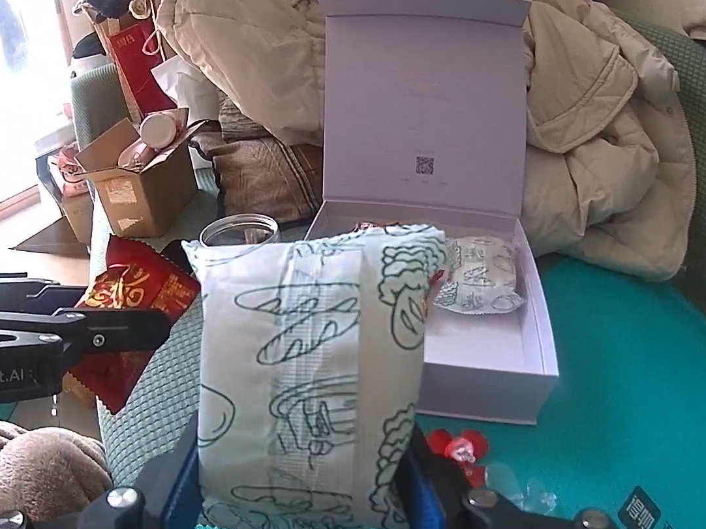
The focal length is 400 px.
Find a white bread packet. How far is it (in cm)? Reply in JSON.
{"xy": [305, 359], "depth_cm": 9.0}
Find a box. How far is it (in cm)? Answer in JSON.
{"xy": [487, 385], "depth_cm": 25.6}
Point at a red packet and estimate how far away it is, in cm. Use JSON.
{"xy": [134, 287], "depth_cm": 17.4}
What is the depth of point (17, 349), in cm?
9.6
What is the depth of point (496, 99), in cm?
34.5
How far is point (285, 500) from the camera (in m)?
0.089
